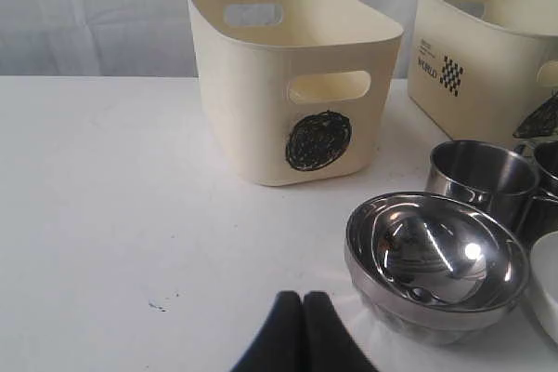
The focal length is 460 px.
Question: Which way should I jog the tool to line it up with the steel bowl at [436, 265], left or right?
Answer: Right

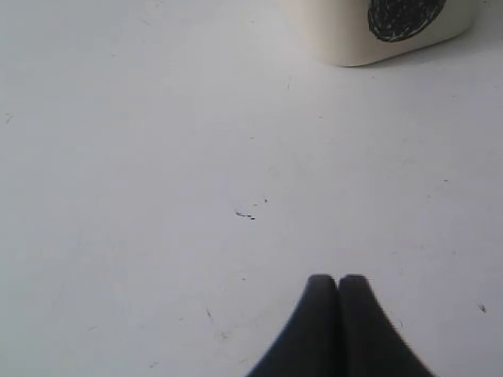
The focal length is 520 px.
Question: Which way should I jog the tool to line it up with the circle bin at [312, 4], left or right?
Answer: Left

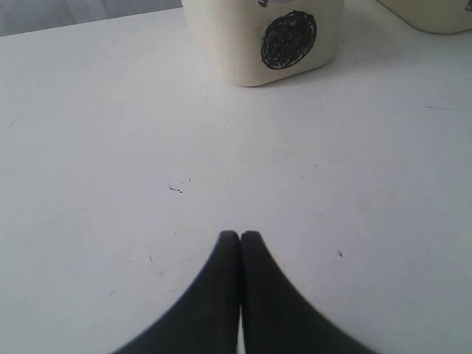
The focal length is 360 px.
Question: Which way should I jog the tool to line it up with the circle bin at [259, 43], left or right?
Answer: Right

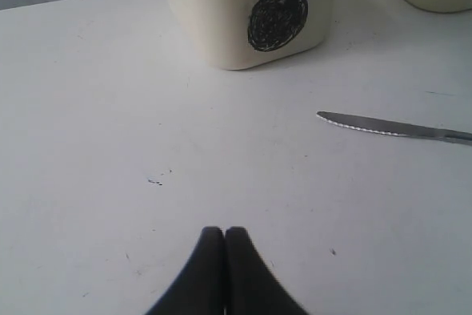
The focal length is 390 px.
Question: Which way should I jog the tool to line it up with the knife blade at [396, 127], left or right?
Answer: Right

